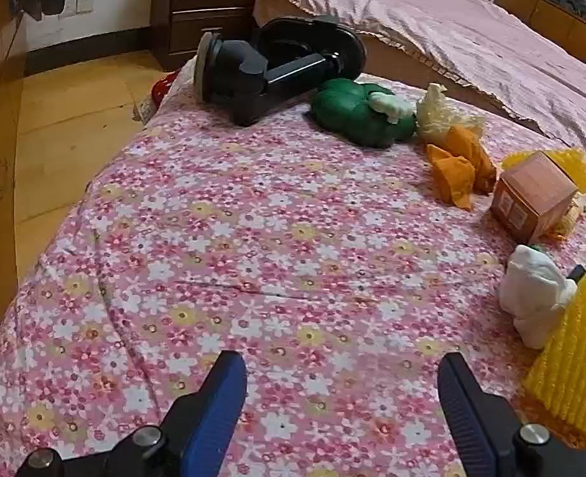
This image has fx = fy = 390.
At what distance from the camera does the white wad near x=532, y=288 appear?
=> 0.171 m
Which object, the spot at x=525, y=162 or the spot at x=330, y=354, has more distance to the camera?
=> the spot at x=525, y=162
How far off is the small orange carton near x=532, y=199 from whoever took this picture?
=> 0.230 m
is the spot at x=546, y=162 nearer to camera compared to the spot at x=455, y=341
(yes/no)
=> no
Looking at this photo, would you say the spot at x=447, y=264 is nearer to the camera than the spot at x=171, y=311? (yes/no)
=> no
